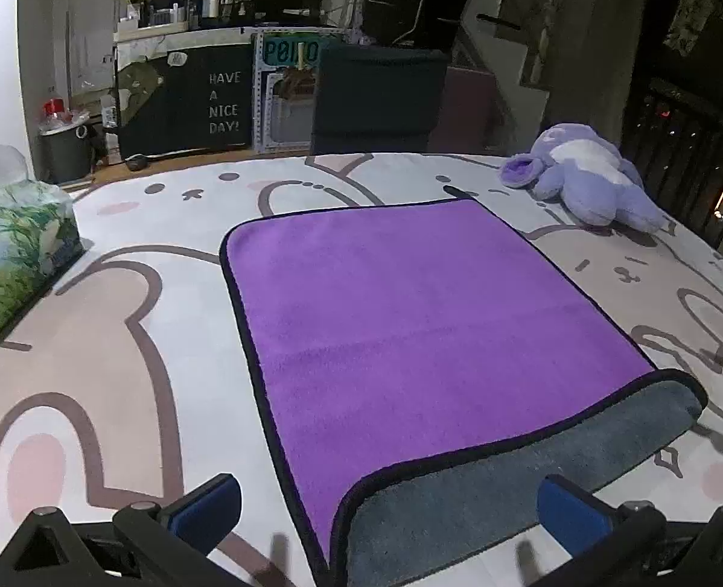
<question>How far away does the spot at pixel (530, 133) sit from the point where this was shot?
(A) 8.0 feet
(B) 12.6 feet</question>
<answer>(A) 8.0 feet</answer>
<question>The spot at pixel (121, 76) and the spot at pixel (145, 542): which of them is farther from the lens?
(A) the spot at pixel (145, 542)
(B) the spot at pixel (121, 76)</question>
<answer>(B) the spot at pixel (121, 76)</answer>
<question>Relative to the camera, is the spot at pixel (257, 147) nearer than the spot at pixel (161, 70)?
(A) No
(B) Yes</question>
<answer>(A) No</answer>
